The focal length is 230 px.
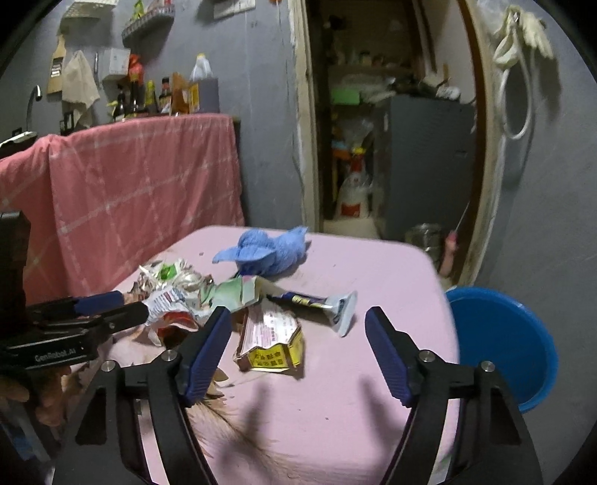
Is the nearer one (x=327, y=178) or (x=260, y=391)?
(x=260, y=391)

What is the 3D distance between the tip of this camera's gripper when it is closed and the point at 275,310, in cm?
8.0

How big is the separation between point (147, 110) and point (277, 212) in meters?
0.645

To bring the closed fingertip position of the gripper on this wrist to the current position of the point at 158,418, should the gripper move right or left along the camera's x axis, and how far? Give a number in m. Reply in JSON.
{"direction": "left", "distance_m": 0.041}

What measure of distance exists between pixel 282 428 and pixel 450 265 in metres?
1.129

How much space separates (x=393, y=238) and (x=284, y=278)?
1.058 metres

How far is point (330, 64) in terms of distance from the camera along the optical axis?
57.45 inches

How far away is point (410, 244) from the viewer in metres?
0.978

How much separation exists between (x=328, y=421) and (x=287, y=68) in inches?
34.09

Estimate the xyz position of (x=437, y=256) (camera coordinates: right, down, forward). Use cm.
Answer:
(67.1, 3.6, 93.7)

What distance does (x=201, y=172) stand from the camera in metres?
0.532

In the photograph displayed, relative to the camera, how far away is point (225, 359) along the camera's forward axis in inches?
7.25

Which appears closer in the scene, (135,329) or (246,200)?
(135,329)

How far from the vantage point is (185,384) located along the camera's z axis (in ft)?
0.202

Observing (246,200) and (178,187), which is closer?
(178,187)

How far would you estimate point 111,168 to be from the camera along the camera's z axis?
278mm

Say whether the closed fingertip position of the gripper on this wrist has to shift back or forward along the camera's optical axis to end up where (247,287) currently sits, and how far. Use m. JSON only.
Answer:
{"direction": "forward", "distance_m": 0.056}

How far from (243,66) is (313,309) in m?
0.820

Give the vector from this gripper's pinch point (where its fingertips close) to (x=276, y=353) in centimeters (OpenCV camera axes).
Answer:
(-1.7, 4.6, 3.7)

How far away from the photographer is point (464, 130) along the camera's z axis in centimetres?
82.0

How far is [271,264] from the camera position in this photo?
0.283m

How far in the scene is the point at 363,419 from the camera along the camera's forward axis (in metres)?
0.127

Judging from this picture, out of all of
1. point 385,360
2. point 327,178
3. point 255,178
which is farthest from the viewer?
point 327,178

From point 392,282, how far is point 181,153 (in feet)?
1.644

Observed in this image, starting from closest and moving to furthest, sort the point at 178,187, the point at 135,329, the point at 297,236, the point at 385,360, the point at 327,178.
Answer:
the point at 385,360 → the point at 135,329 → the point at 297,236 → the point at 178,187 → the point at 327,178

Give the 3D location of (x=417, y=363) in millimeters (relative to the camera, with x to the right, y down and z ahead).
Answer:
(45, 42, 68)

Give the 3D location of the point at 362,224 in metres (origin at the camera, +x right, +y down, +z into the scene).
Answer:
(0.477, -0.172, 1.595)
